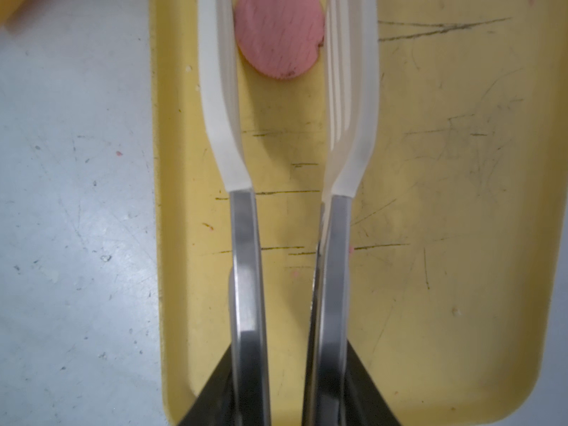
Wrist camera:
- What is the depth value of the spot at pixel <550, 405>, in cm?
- 16.8 centimeters
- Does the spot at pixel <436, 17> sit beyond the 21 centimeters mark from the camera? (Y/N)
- N
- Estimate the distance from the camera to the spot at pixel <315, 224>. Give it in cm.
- 12.8 centimeters
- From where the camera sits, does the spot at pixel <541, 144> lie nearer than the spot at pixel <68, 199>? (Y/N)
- N
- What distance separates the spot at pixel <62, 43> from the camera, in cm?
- 10.7 centimeters
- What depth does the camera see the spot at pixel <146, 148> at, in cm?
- 11.6 centimeters
